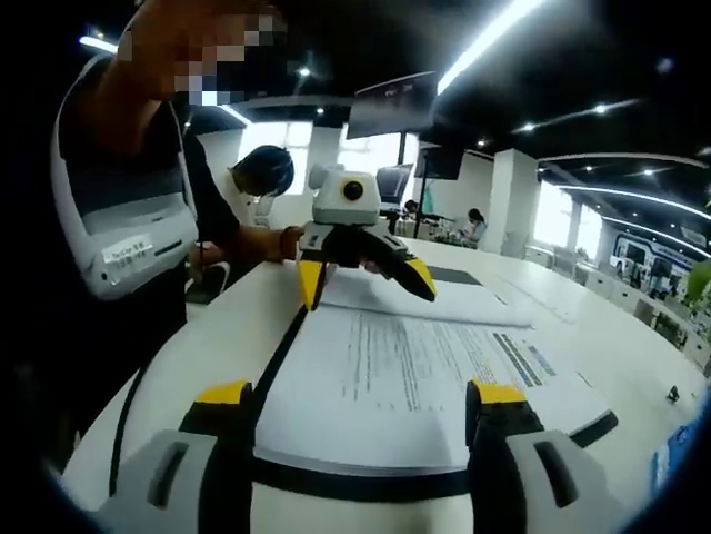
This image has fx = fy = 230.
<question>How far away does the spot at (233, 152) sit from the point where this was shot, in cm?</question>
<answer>~421.2 cm</answer>
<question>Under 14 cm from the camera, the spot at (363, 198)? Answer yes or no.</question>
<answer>no</answer>
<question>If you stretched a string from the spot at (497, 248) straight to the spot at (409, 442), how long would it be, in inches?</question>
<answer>~183.0 in</answer>
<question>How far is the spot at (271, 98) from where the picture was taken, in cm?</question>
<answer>~316.4 cm</answer>
